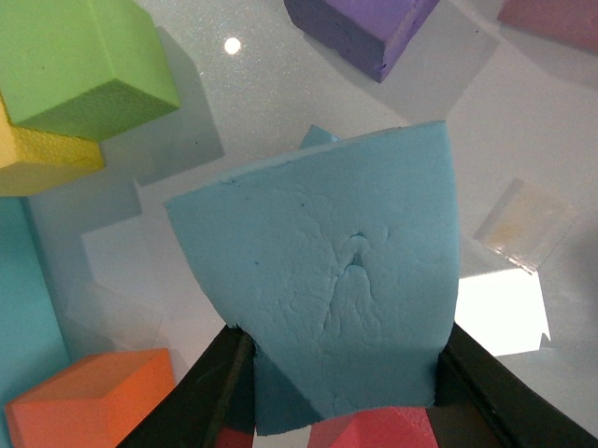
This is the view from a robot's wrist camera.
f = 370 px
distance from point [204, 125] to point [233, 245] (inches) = 6.6
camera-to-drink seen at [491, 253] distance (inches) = Can't see any drink
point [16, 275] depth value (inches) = 9.2
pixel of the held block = [336, 270]
